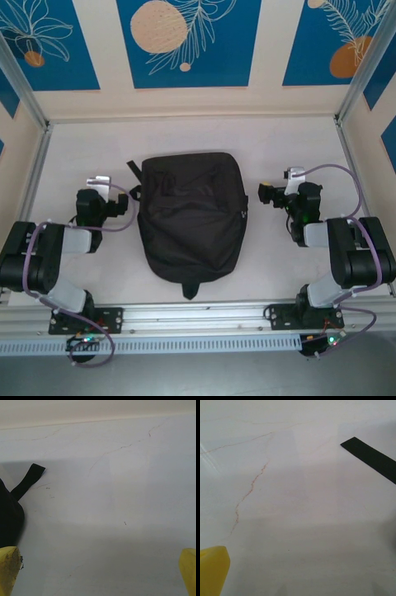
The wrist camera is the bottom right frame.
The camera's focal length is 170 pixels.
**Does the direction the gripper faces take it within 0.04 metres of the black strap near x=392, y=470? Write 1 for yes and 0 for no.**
0

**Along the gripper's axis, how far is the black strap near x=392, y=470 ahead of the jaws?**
Close to 0.117 metres.

